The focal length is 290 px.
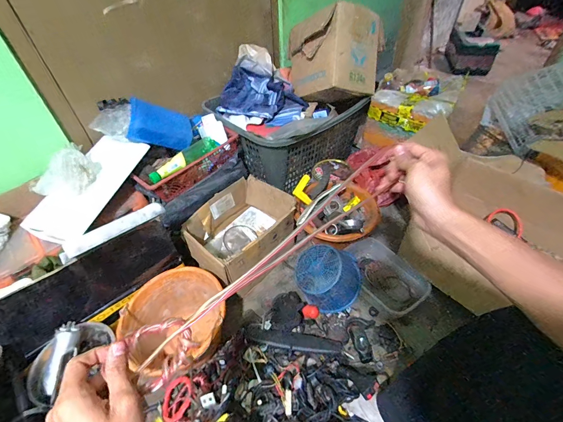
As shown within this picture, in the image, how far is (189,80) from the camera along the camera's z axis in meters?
1.000

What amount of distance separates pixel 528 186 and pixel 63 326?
126.9 centimetres

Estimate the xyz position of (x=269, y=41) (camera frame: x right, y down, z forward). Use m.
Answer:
(-0.048, -0.681, 1.156)

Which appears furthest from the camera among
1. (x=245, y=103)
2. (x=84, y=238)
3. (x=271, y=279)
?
(x=245, y=103)

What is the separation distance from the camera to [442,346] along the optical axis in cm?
55.5

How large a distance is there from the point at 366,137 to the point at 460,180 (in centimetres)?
35.9

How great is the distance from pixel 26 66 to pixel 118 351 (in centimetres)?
77.2

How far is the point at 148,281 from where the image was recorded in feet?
2.471

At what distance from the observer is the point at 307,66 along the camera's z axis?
3.386ft

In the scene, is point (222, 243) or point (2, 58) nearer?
point (2, 58)

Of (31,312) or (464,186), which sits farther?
(464,186)

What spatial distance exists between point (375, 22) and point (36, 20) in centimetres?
94.5

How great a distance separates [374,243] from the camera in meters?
0.937

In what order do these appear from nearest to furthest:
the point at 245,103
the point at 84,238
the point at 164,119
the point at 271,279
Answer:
the point at 84,238, the point at 164,119, the point at 271,279, the point at 245,103

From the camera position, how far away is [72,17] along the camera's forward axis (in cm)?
70.2

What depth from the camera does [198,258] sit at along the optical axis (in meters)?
0.839

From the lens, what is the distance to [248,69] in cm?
108.2

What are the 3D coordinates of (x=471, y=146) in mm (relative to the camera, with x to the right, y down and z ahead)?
(916, -312, 1412)

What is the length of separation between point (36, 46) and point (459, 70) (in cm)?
231.0

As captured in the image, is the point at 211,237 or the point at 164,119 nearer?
the point at 164,119

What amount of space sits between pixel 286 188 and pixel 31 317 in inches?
29.76

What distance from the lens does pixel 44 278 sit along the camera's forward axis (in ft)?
1.933

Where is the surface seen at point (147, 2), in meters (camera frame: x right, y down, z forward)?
(-0.375, -0.579, 0.792)
